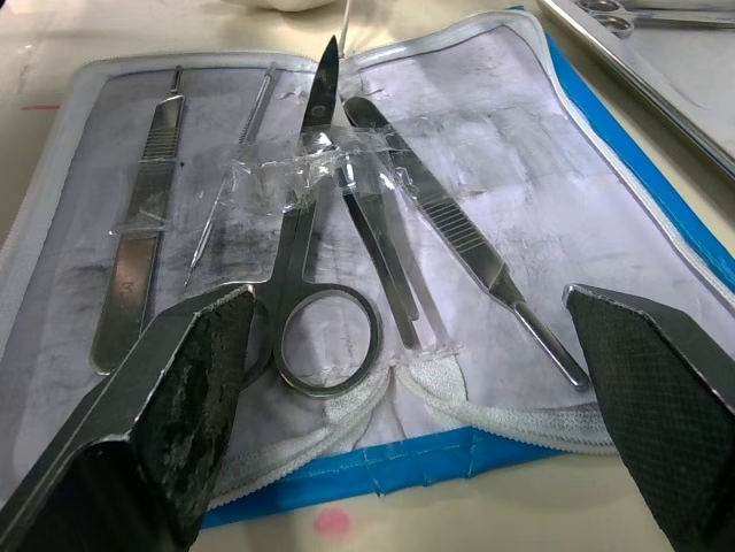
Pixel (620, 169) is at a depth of 13.2 centimetres.
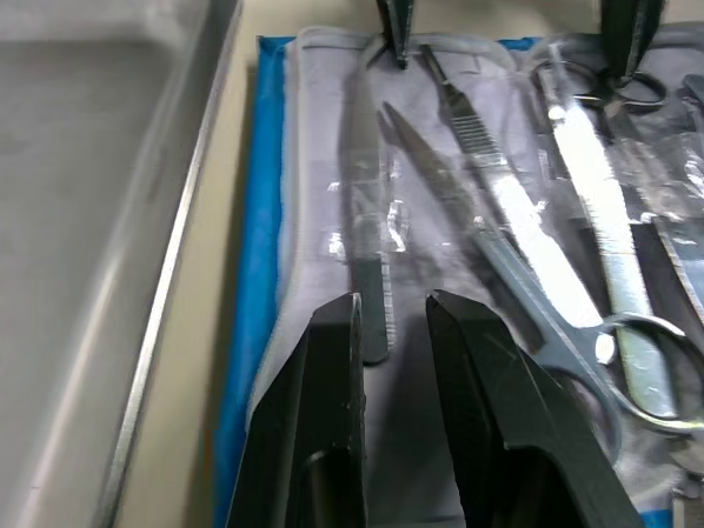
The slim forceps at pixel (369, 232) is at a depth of 12.6 centimetres.
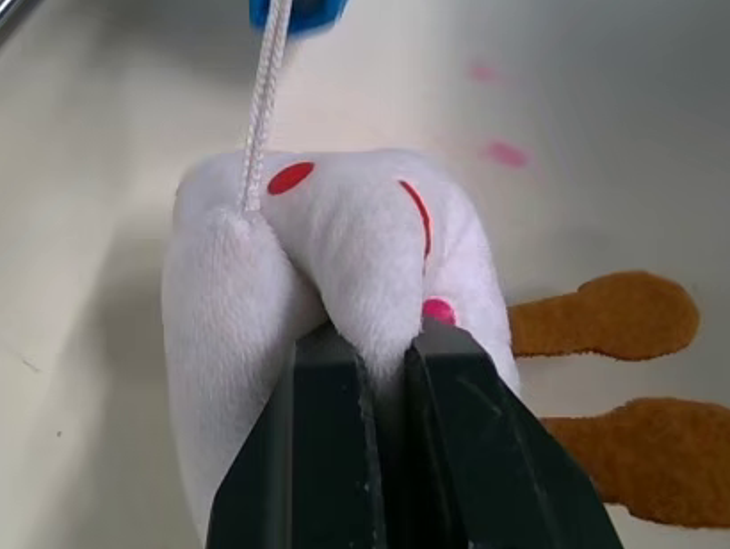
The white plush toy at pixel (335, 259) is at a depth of 8.8 centimetres.
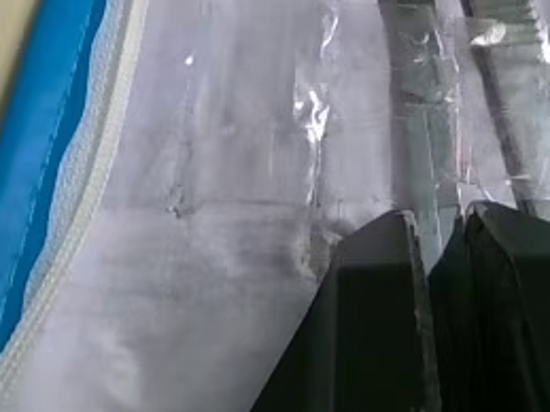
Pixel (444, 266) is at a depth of 9.9 centimetres.
